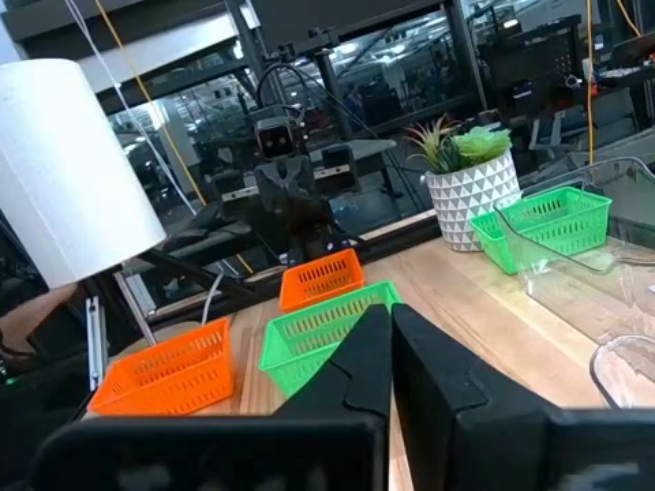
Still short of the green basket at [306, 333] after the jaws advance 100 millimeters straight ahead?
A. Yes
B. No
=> A
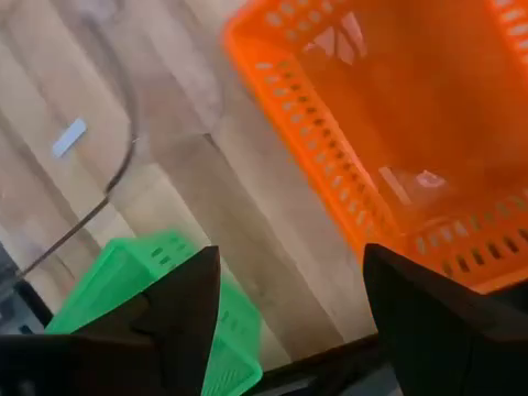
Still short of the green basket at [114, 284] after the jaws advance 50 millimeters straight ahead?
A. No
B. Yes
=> B
